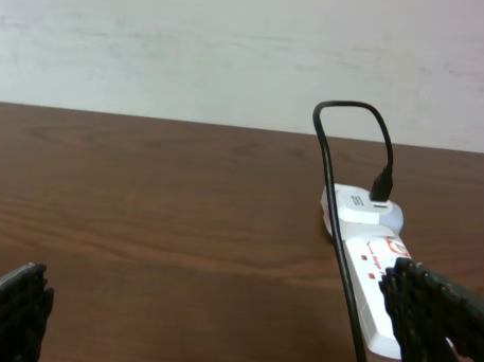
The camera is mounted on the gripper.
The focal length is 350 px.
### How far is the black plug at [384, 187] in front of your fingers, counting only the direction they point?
22.2 centimetres.

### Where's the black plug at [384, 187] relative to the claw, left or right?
Right.

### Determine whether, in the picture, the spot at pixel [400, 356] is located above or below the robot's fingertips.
Below.

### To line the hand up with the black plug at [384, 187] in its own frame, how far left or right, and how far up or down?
16.8 centimetres to the right, then 8.1 centimetres down.

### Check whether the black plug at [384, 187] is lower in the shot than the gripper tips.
No.

